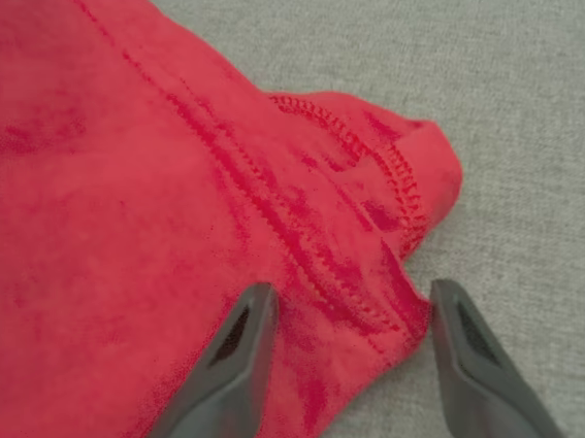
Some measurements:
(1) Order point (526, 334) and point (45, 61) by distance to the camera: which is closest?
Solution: Point (526, 334) is closer to the camera.
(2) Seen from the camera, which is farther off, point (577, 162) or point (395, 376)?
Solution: Point (577, 162) is further.
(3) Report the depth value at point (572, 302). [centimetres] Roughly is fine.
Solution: The camera is 11 cm from point (572, 302).
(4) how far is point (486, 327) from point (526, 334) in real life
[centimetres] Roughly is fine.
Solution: I'd say 2 cm.
